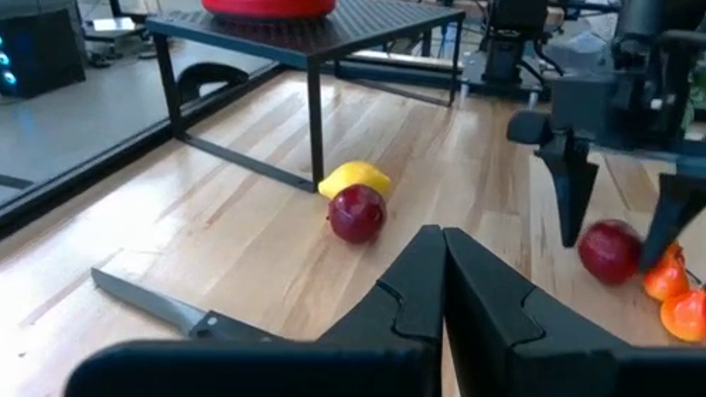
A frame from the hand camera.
Lining my fingers up with the red apple near <611, 242> takes a sideways move of 0.152 m right.
To be level with the red apple near <611, 242>, the gripper must still advance 0.214 m.
